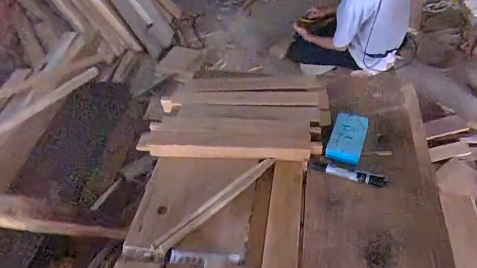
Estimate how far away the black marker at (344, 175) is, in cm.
60.8
